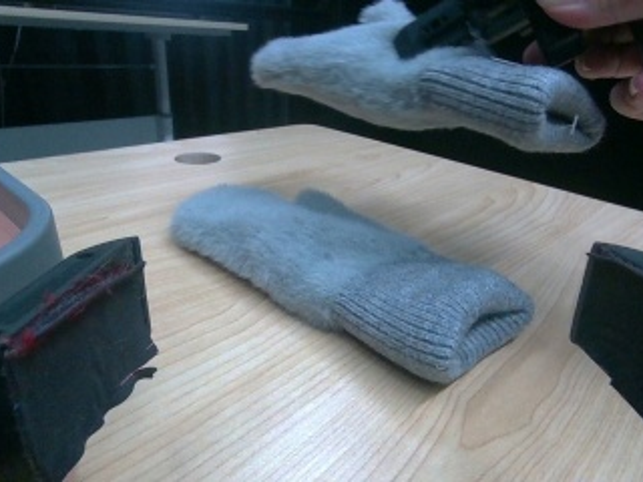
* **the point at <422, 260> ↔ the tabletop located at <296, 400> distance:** 10.0 cm
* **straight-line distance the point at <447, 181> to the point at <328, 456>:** 36.3 cm
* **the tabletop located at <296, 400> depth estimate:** 17.5 cm
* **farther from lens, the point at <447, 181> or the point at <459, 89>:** the point at <447, 181>
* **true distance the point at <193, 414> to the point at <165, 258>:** 13.3 cm
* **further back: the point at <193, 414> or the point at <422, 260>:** the point at <422, 260>
